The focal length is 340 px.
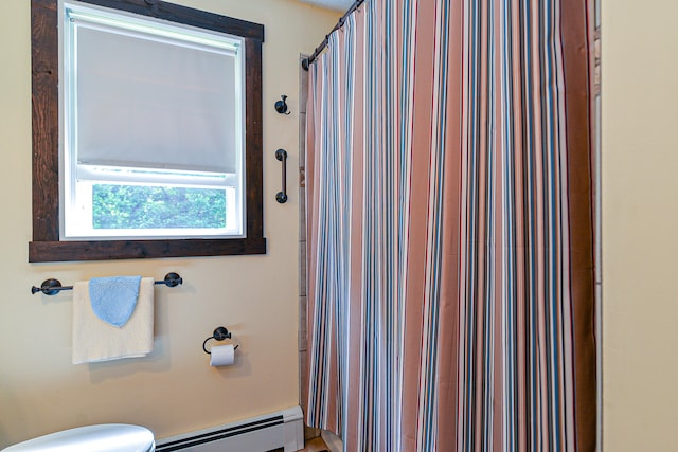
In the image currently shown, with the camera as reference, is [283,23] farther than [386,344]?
Yes

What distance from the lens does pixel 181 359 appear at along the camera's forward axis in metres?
1.58

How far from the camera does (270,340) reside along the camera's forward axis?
1757 millimetres

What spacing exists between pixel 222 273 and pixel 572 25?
1555mm

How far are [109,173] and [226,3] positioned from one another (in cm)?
98

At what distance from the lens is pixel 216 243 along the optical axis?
1618 mm

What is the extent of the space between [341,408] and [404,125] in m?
1.22

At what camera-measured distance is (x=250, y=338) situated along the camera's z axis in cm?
171

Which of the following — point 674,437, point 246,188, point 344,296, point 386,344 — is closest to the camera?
point 674,437

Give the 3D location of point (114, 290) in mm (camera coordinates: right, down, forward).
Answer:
(-927, 267, 1395)

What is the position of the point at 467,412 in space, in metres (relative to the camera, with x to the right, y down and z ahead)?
(0.32, 0.46, 0.83)

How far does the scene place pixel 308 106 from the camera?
1771mm

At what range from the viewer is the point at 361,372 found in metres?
1.28

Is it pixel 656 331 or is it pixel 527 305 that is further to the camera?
pixel 527 305

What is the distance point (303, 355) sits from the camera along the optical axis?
6.00 ft

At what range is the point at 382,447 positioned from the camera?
117cm

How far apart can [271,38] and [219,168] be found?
730 millimetres

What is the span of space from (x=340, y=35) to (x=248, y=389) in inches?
68.1

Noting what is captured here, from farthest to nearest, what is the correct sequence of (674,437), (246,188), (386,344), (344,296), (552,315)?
(246,188)
(344,296)
(386,344)
(552,315)
(674,437)

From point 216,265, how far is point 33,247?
2.27ft

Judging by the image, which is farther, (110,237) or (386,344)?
(110,237)

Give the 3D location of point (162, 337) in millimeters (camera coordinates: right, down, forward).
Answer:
(-809, 510, 1547)

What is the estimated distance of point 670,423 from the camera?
1.08 feet
